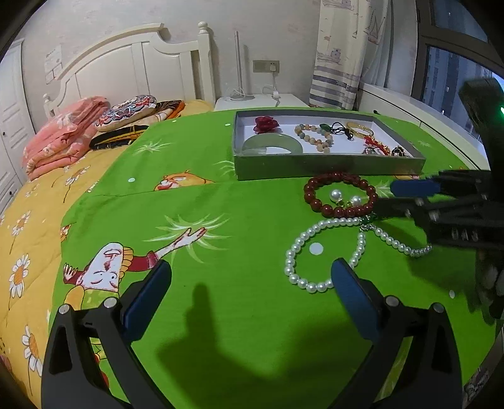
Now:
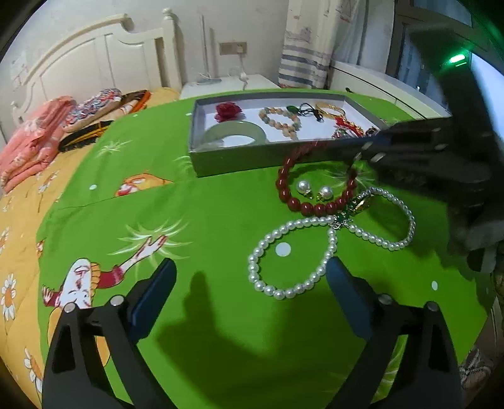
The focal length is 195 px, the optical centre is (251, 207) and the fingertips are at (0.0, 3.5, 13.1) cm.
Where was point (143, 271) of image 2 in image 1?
[180, 259]
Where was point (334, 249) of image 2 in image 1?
[362, 250]
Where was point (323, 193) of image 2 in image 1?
[353, 202]
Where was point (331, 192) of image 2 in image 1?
[360, 201]
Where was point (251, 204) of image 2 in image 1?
[288, 207]
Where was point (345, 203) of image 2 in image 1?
[371, 209]
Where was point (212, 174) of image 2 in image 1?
[253, 178]
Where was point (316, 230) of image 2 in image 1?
[345, 230]
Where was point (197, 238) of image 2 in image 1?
[237, 232]
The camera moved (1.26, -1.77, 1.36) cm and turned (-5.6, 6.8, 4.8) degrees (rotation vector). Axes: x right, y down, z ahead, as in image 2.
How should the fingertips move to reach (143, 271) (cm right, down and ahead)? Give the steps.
In image 1: (180, 259)
Lens distortion: too large to triangulate
Estimated depth ≈ 13.2 cm
Right of the camera ≈ -8.6 cm
Down from the camera ≈ 5.2 cm
From the fingertips = (right, down, depth) - fingertips = (-8.6, 5.2, 13.2) - (0.0, 3.5, 13.1) = (-8.6, 1.7, 0.1) cm
Would the fingertips close on that exact spot? no
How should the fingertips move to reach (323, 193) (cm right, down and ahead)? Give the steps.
In image 1: (353, 202)
Lens distortion: large, but it mostly cancels out here
With the camera's turn undone = (353, 202) rotated by (5.6, -6.8, -4.8) degrees = (324, 176)
Parallax in y = 176 - 193 = -17 px
Pixels from centre = 176 - 207 = -31 px
Depth = (focal length × move down - pixels from centre × move ahead) / parallax = (195 × (-1.77) - (-31) × 1.36) / (-17) = (-345.15 - (-42.16)) / (-17) = -302.99 / (-17) = 17.8 cm
Right of the camera ≈ 6.9 cm
Down from the camera ≈ -1.3 cm
From the fingertips = (right, down, depth) - fingertips = (6.9, -1.3, 17.8) - (0.0, 3.5, 13.1) = (6.9, -4.8, 4.7) cm
Would the fingertips close on that exact spot? no
